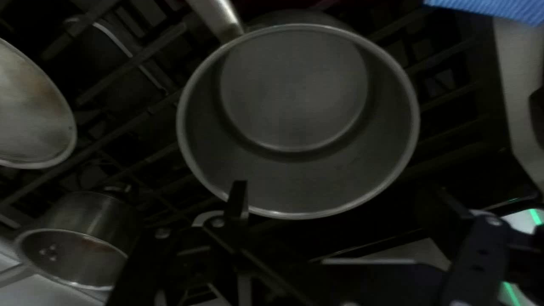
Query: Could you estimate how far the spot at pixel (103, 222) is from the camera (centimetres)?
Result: 40.8 centimetres.
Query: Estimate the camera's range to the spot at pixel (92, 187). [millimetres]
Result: 464 millimetres.
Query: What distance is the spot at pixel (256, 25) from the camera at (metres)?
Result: 0.208 metres.
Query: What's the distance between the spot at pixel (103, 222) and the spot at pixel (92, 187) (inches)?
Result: 3.3 inches.
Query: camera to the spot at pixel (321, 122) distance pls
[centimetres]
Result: 35.0 centimetres.
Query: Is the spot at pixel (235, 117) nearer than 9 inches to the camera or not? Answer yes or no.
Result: No.
